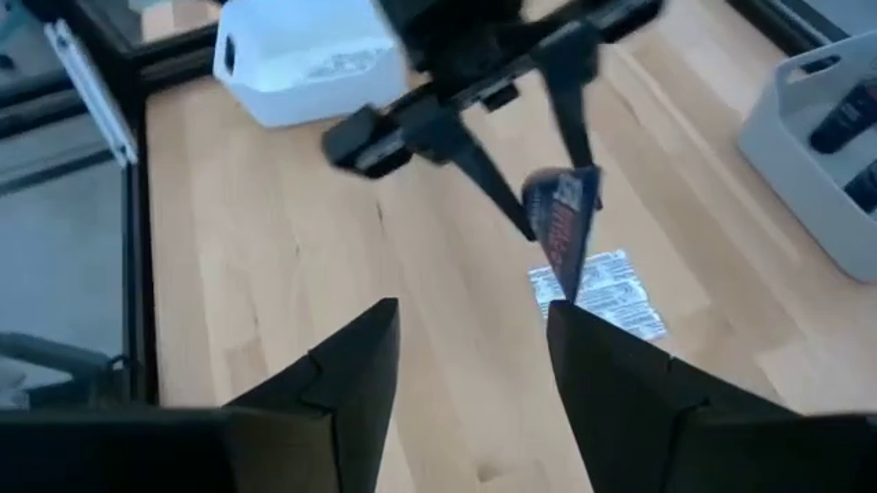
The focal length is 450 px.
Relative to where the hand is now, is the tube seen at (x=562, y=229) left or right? Easy: right.
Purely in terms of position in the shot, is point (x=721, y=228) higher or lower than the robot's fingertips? In the shot, point (x=721, y=228) appears higher than the robot's fingertips.
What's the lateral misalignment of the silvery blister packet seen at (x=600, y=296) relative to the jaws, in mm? Best guess: 131 mm right.
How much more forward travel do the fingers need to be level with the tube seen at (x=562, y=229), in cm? The tube seen at (x=562, y=229): 5.1 cm.
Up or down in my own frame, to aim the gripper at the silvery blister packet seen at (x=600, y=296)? Go down.
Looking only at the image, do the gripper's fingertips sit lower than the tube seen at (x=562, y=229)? Yes.
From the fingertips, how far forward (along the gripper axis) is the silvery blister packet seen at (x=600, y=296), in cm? It's 24.8 cm.
